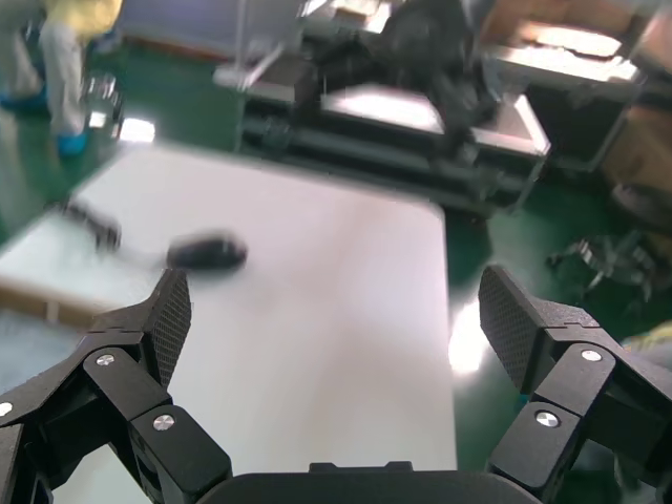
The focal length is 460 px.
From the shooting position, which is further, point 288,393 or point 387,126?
point 387,126

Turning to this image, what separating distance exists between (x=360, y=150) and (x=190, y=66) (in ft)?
6.487

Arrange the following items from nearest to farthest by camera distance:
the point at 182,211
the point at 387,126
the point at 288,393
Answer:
the point at 288,393, the point at 182,211, the point at 387,126

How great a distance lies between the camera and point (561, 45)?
2526 mm

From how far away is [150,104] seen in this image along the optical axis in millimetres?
2665

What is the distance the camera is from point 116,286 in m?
0.556

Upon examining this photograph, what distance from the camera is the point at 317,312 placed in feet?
1.917

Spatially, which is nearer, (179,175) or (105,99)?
(179,175)

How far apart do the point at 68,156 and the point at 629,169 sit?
273.1 centimetres

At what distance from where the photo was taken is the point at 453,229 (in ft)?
7.180

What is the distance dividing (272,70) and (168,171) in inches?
53.46

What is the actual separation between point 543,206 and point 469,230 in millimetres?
561

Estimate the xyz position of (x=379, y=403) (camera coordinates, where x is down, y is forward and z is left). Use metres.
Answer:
(0.163, 0.491, -0.046)

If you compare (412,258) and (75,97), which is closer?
(412,258)

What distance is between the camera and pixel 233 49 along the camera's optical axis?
10.779 ft

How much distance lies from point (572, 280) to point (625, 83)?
1.168 meters

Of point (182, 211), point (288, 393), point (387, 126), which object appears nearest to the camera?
point (288, 393)

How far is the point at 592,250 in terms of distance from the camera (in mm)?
2099

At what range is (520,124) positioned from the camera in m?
1.923

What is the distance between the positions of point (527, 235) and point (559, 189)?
0.614m

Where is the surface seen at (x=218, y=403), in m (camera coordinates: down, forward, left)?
(0.155, 0.456, 0.120)

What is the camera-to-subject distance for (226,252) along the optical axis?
1.963 feet

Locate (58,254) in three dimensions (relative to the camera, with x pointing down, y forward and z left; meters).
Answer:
(0.003, 0.575, 0.366)
